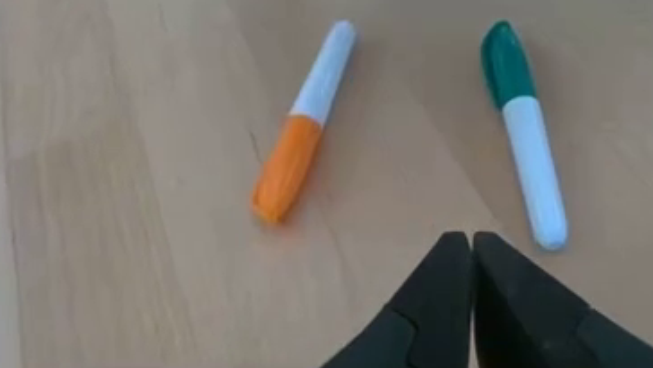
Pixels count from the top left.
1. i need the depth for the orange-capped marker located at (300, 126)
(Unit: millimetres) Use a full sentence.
Measured from the camera, the orange-capped marker located at (300, 126) is 199 mm away.
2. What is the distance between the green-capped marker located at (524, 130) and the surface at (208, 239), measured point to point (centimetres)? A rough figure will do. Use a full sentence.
The distance of the green-capped marker located at (524, 130) from the surface at (208, 239) is about 11 cm.
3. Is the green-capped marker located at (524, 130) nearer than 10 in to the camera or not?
yes
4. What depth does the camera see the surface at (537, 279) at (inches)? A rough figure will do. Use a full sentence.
The camera sees the surface at (537, 279) at a depth of 3 in.
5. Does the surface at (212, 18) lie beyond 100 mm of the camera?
yes
